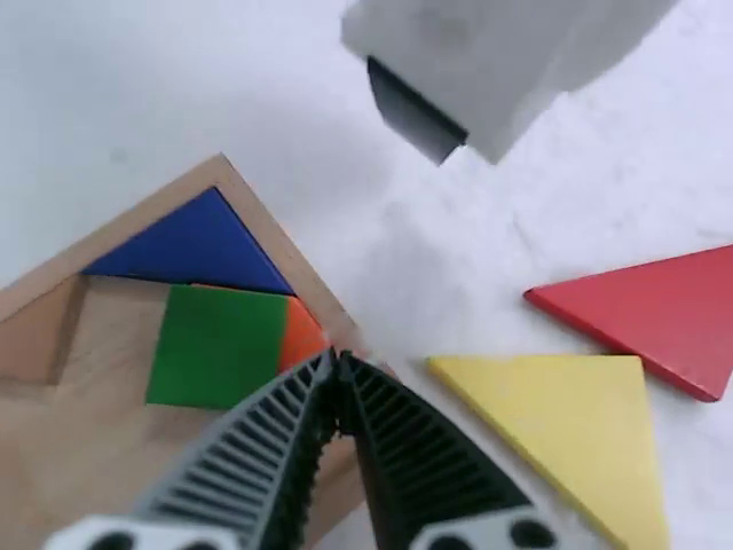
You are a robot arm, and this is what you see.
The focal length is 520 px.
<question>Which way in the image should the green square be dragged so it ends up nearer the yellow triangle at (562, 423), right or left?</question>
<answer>Right.</answer>
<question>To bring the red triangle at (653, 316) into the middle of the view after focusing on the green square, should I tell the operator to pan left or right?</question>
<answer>Right.</answer>
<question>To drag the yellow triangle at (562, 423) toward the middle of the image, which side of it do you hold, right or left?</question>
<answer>Left.</answer>
